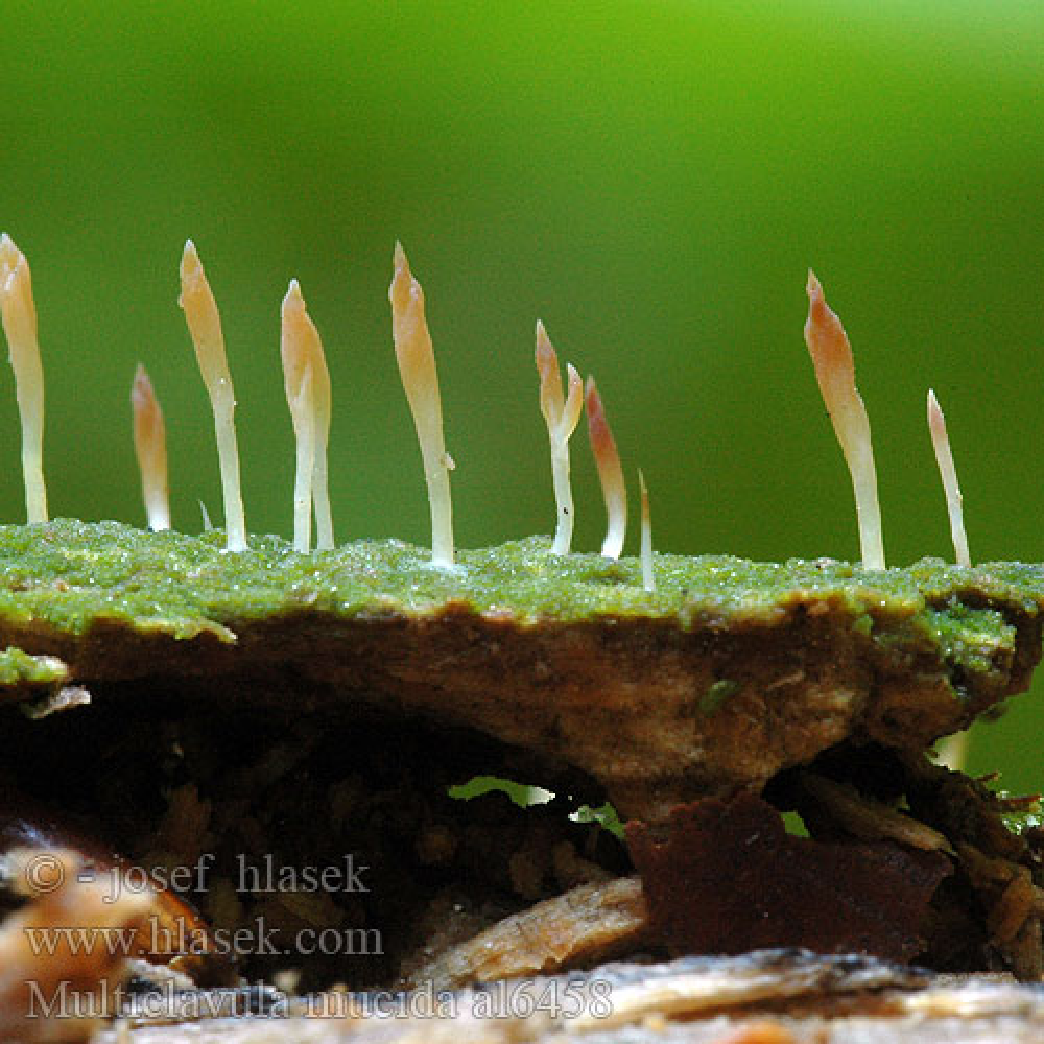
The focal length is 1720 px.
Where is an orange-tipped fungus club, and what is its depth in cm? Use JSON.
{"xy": [422, 401], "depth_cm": 5.8}
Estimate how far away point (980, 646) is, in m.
0.051
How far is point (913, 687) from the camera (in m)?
0.051
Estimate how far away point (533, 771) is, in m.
0.056
